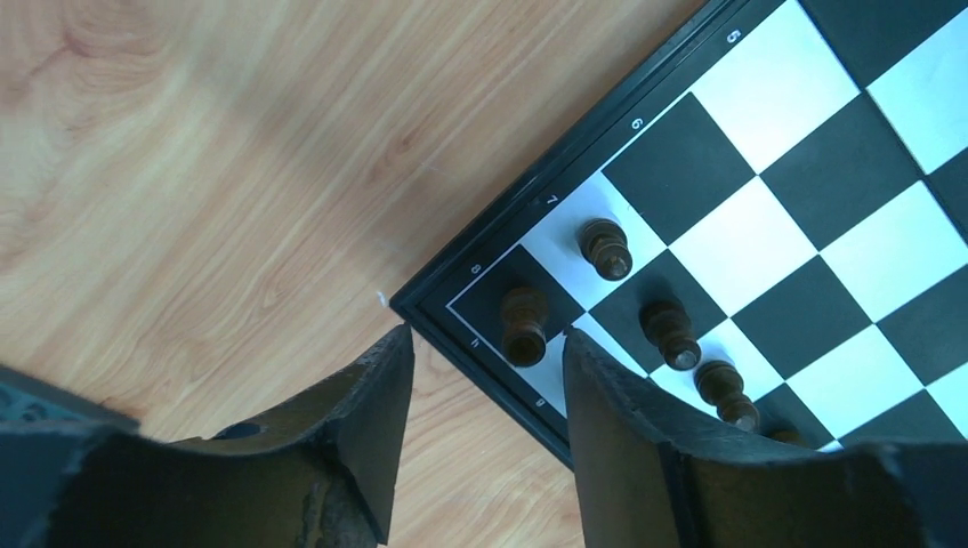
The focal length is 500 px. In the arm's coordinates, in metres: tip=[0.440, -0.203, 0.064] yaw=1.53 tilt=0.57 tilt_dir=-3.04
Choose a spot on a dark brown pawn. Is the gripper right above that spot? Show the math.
Dark brown pawn: pixel (525, 301)
Where the gripper would land: (495, 303)
Error right in the image ≈ 0.011 m
Error up in the image ≈ 0.002 m
Image right, in the arm's axes = (cos(yaw), sin(yaw)) = (cos(1.53), sin(1.53)) = (0.041, 0.999)
Image up, in the arm's axes = (-sin(yaw), cos(yaw)) = (-0.999, 0.041)
Move = error right × image right + error up × image up = 0.011 × (0.041, 0.999) + 0.002 × (-0.999, 0.041) = (-0.002, 0.011) m
Goal = tip + move = (0.440, -0.203) + (-0.002, 0.011) = (0.438, -0.192) m
Distance to move = √((-0.002)² + 0.011²) = 0.011 m
Lined up (within 0.02 m)? 0.011 < 0.02, so yes
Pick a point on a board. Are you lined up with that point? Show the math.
Board: pixel (767, 156)
Where the gripper would land: (495, 303)
Error right in the image ≈ 0.085 m
Error up in the image ≈ 0.053 m
Image right, in the arm's axes = (cos(yaw), sin(yaw)) = (cos(1.53), sin(1.53)) = (0.041, 0.999)
Image up, in the arm's axes = (-sin(yaw), cos(yaw)) = (-0.999, 0.041)
Move = error right × image right + error up × image up = 0.085 × (0.041, 0.999) + 0.053 × (-0.999, 0.041) = (-0.049, 0.087) m
Goal = tip + move = (0.440, -0.203) + (-0.049, 0.087) = (0.391, -0.116) m
Distance to move = √((-0.049)² + 0.087²) = 0.100 m
Lined up (within 0.02 m)? 0.100 ≥ 0.02, so no
